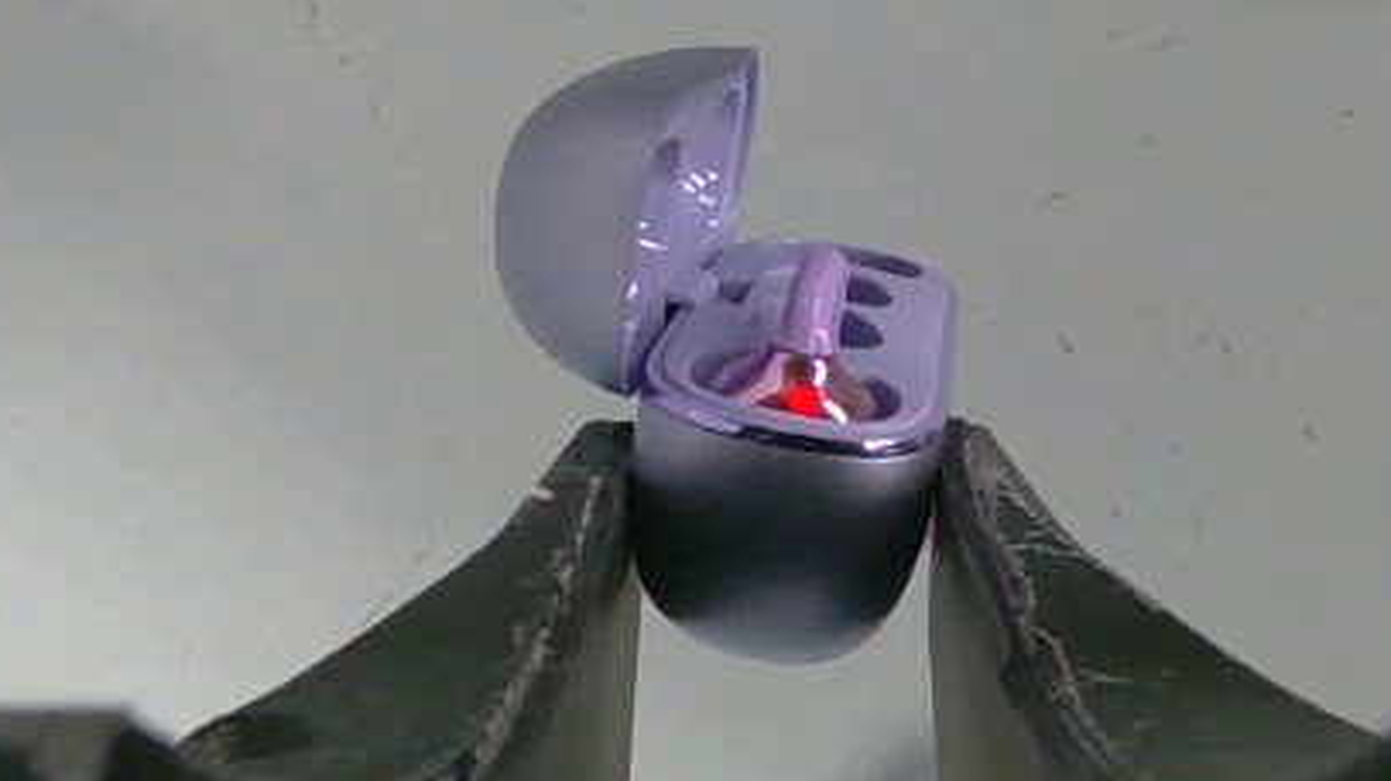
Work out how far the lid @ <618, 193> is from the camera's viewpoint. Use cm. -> 12.3 centimetres
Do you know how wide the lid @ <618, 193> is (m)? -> 0.020 metres
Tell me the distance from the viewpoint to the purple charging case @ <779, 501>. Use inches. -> 4.7 inches
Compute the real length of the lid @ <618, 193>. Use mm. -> 30 millimetres
